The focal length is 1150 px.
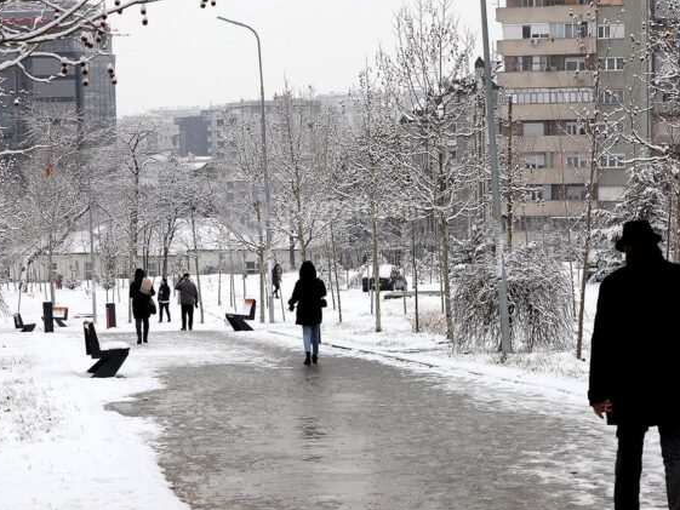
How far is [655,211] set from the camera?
51793mm

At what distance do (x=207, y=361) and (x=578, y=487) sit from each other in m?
13.3

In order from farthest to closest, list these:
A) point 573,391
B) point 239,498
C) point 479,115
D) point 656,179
point 656,179 → point 479,115 → point 573,391 → point 239,498

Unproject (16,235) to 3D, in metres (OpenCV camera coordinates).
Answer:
(-18.09, -1.08, 63.73)

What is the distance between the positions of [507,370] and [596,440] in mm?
7091

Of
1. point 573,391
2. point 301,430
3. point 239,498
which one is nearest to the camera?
point 239,498

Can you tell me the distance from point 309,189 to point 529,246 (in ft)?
107

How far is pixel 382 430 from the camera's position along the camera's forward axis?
11.9m

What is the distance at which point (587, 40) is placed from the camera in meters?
24.6

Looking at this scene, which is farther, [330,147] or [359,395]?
[330,147]

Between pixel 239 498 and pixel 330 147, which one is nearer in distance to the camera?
pixel 239 498

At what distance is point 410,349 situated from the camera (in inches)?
952

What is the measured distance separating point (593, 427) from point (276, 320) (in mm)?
31350

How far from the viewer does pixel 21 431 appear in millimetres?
11599

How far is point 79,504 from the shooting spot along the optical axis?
8105mm

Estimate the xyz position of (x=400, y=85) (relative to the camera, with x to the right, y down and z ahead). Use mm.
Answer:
(1442, -4043, 27456)

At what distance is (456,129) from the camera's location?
93.4ft

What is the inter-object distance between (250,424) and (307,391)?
319cm

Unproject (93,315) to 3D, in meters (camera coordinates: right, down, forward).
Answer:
(-9.43, 2.32, 43.80)

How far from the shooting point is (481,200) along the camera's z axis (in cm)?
3087

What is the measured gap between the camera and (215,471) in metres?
9.61

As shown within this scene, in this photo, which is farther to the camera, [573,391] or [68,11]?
[573,391]

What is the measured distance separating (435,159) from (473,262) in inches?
187
